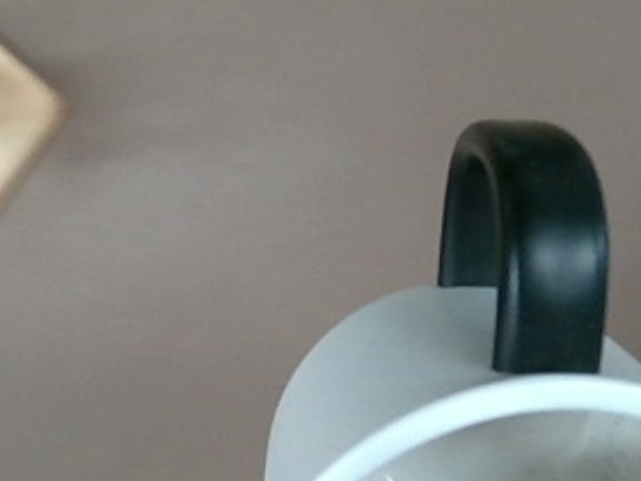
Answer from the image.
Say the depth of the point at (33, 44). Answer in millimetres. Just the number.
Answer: 521
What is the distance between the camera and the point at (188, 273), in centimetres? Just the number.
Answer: 51.1
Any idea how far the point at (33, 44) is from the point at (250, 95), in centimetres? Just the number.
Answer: 13.5
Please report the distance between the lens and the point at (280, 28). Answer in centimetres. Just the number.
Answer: 49.2
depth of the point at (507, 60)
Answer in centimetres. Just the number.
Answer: 47.0
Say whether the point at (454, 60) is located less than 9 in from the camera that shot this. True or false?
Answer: False.
